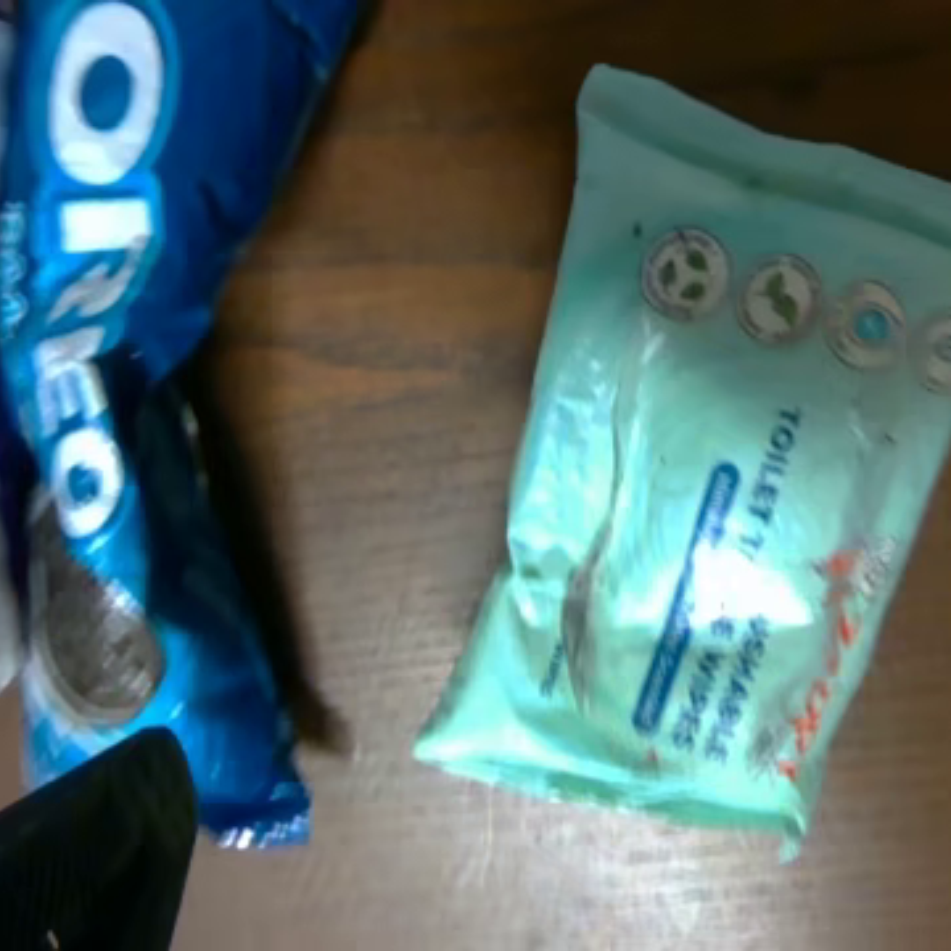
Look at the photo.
**are my fingertips right of the blue packet?**
yes

**In the photo, is the blue packet right or left of the green pack?**
left

**Should the blue packet go down or up in the frame in order to reach the green pack?**
down

